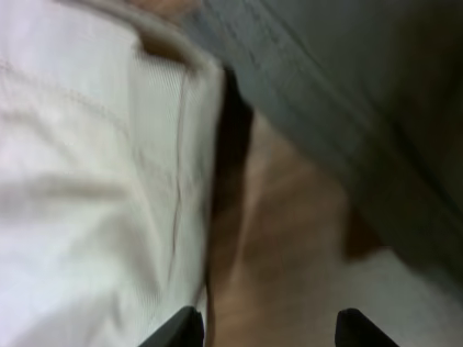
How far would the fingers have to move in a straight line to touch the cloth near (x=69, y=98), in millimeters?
97 millimeters.
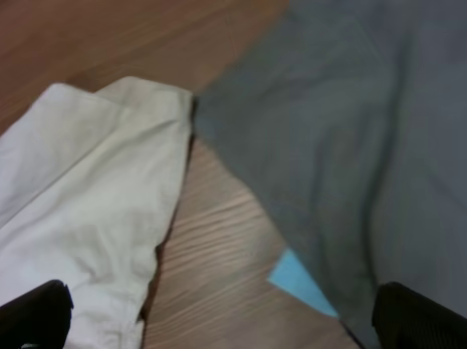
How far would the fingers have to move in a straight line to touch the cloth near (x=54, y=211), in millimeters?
357 millimeters.
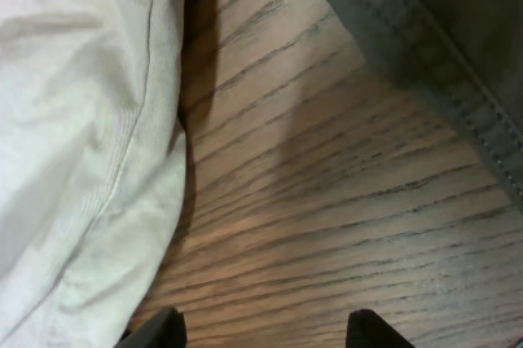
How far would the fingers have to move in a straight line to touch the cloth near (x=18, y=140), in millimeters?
135 millimeters.
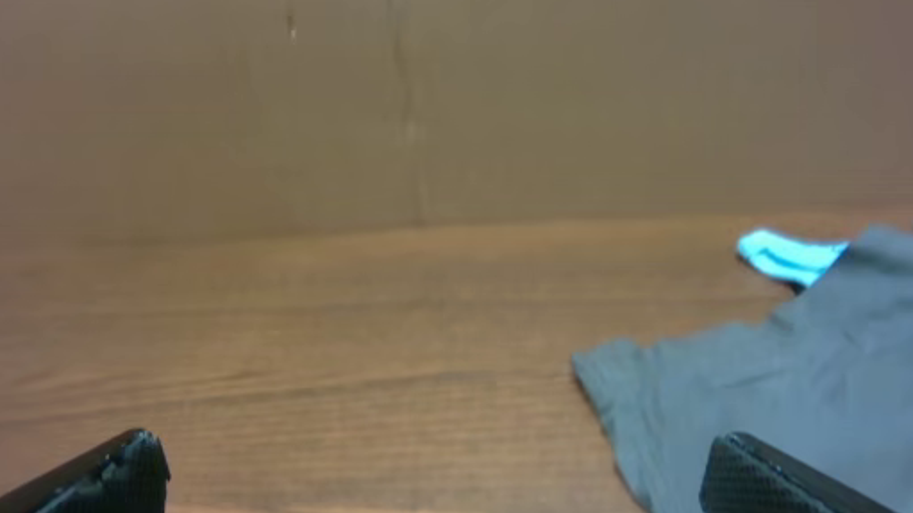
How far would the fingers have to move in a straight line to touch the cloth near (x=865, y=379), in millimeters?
353 millimeters.
